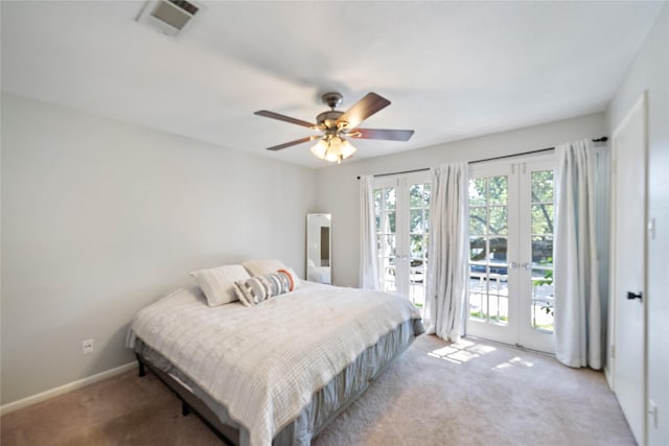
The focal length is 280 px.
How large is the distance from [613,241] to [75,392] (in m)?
4.74

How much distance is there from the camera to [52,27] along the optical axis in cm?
146

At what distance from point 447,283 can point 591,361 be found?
4.65 feet

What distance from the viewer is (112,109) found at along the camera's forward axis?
8.02 ft

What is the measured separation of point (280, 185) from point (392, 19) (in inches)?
122

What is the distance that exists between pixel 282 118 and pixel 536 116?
252cm

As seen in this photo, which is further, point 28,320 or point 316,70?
point 28,320

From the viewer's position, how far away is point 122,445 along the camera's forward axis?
179cm

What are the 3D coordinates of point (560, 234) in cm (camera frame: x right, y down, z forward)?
(226, 11, 274)

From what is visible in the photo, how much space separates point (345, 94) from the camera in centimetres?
218

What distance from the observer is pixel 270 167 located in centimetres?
412

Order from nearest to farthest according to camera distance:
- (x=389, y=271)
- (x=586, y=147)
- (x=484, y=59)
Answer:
(x=484, y=59)
(x=586, y=147)
(x=389, y=271)

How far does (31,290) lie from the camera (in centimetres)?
223

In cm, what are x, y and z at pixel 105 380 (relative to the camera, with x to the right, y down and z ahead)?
(-213, 146, 255)

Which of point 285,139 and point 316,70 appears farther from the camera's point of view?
point 285,139

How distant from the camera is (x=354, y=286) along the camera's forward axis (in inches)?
174

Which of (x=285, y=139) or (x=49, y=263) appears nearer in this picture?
(x=49, y=263)

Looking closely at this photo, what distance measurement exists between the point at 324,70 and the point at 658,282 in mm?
2251

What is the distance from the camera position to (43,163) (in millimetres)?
2281

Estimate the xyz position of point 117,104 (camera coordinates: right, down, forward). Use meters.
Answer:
(-1.87, -1.02, 2.37)

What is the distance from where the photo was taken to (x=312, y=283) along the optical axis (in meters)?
3.47

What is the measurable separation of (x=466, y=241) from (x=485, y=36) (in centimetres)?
235

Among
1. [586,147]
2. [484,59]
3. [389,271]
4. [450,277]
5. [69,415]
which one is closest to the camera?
[484,59]
